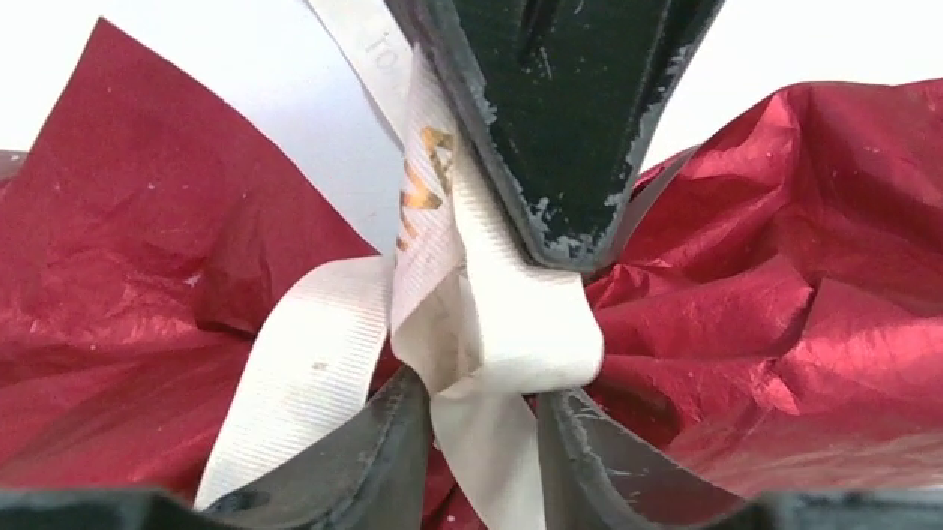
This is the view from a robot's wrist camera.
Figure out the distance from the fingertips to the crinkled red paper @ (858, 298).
80 mm
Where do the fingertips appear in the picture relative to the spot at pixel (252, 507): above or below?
above
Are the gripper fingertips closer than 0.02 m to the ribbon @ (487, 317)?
no
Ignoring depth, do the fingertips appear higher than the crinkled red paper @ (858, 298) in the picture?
no
